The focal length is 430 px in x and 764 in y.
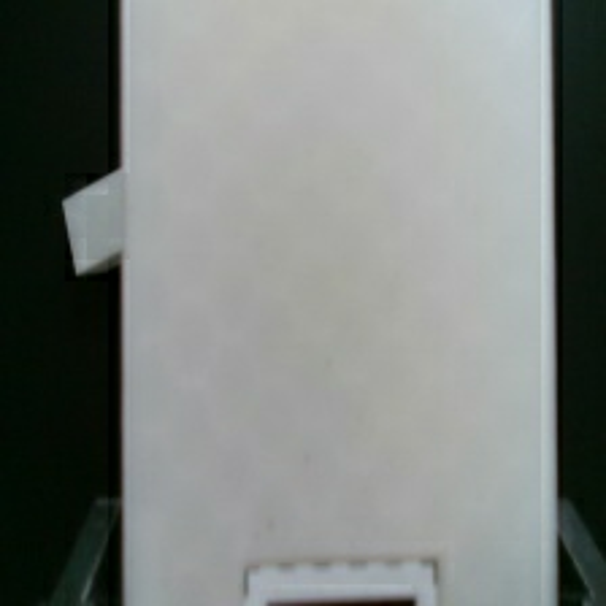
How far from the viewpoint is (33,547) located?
0.234 meters

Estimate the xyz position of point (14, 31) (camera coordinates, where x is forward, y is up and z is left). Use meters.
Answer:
(0.222, 0.078, 0.153)

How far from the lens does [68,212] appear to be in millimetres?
197

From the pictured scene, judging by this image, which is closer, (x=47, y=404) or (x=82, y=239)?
(x=82, y=239)

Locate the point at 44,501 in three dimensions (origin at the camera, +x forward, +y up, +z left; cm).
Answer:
(23.3, -6.2, 14.3)

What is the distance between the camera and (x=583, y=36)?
0.721 feet

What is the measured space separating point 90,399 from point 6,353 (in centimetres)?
4.7

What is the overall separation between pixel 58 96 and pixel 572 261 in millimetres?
273

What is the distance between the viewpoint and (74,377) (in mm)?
230

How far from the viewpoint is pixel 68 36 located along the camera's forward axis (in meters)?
0.223

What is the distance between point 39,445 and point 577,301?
0.952ft

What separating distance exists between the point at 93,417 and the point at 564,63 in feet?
0.881

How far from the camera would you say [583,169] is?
223mm

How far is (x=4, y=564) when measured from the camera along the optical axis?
234 mm

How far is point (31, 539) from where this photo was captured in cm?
23.4

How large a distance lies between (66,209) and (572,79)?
25.1 cm

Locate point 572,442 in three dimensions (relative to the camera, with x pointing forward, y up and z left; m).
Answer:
(0.228, -0.043, -0.141)

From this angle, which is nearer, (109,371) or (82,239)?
(82,239)

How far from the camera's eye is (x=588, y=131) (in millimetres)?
222

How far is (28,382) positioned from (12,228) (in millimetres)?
47
